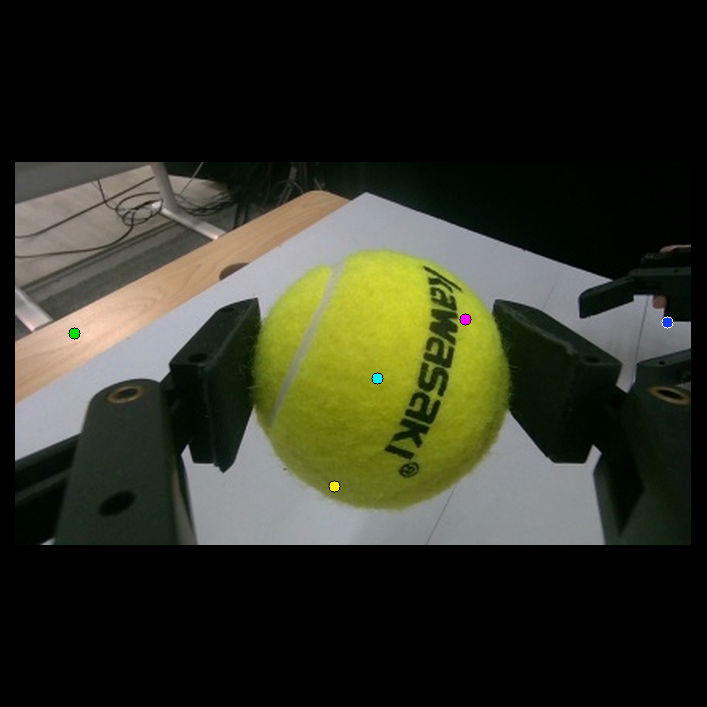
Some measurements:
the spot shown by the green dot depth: 34.0 centimetres
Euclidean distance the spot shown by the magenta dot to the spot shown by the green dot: 39.7 centimetres
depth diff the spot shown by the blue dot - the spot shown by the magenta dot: 28.4 centimetres
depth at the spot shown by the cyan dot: 7.5 centimetres
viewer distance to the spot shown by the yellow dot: 8.6 centimetres
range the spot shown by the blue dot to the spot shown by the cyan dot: 44.5 centimetres
